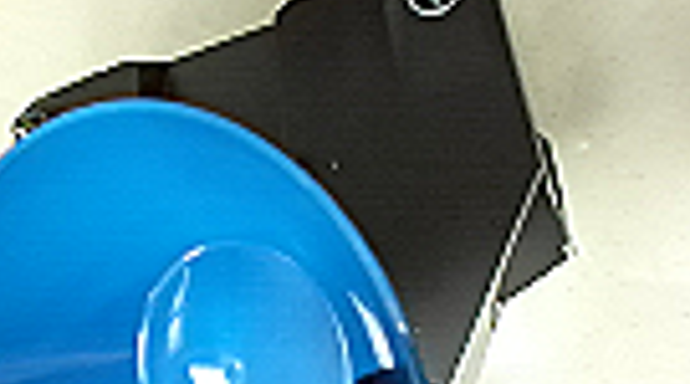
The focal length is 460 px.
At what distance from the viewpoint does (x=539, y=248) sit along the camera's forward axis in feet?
1.340

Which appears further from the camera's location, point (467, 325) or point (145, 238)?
point (467, 325)

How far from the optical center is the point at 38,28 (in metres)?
1.018

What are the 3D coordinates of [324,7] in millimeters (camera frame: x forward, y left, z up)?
(484, 22, 194)

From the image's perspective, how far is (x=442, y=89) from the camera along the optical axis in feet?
1.398

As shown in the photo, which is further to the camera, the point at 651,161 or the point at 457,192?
the point at 651,161

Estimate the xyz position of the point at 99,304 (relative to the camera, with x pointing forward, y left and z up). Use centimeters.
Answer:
(17.9, 9.8, -4.5)

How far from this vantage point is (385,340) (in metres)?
0.119

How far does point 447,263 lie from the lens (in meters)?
0.385

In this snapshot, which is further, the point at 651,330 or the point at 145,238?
the point at 651,330

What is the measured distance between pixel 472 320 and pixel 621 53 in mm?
487

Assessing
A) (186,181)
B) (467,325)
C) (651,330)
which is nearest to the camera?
(186,181)

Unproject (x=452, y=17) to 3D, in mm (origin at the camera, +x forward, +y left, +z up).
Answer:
(437, -100, 163)

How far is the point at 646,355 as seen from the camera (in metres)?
0.609

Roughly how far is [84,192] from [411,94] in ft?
1.072

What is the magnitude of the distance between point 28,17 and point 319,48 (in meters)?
0.941

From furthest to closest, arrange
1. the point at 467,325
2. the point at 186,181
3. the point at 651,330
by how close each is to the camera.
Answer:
the point at 651,330
the point at 467,325
the point at 186,181

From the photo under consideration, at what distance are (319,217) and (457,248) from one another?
275 millimetres

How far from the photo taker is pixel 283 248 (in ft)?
0.545

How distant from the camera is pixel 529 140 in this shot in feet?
1.280

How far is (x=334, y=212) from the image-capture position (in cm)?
12.3

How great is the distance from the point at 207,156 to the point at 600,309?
63.4cm

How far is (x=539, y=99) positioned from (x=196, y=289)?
0.614m
